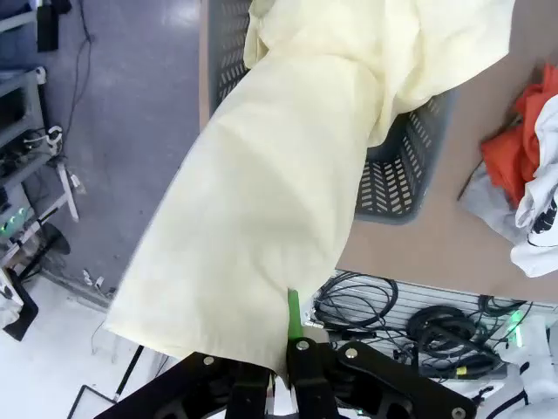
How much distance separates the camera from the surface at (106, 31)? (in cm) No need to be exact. ~120 centimetres
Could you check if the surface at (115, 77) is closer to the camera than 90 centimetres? no
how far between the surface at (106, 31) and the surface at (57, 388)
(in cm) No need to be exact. ~271 centimetres
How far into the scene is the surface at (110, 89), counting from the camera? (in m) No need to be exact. ~1.39 metres
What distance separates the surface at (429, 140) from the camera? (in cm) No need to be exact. ~28 centimetres
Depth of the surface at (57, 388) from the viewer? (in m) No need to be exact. ~1.90 metres
